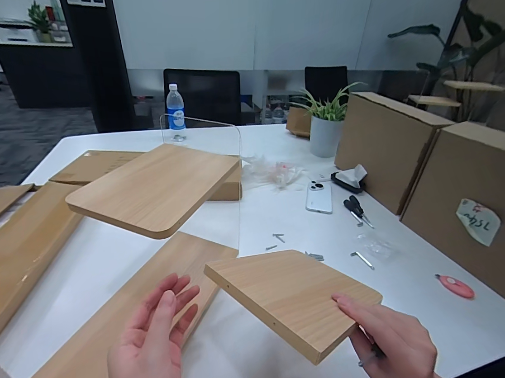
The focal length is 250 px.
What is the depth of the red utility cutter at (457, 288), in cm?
55.1
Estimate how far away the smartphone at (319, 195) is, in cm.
79.6
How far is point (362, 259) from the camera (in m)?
0.581
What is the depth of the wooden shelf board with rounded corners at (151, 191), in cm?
35.7
